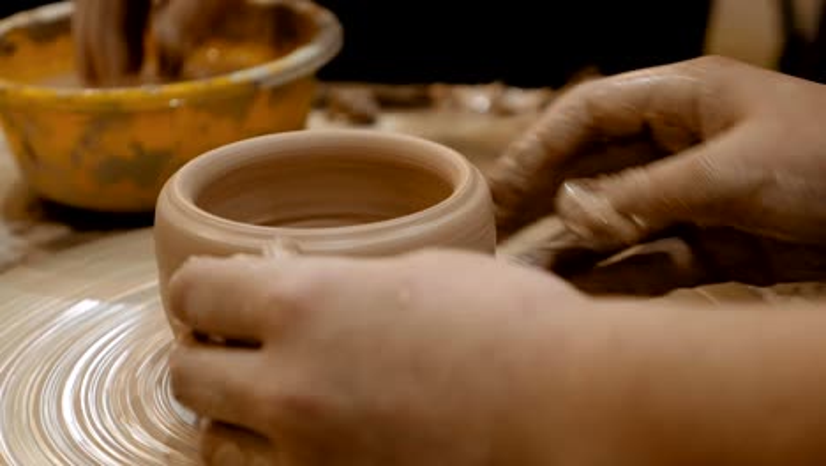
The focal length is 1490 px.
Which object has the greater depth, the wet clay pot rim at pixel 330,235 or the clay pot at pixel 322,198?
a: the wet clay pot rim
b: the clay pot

b: the clay pot

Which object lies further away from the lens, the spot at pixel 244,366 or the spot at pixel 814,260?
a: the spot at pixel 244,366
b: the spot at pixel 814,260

b: the spot at pixel 814,260

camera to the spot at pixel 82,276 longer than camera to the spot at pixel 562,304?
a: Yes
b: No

a: Yes

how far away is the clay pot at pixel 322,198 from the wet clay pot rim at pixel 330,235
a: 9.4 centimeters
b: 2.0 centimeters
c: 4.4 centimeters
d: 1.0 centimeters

a: 9.4 centimeters

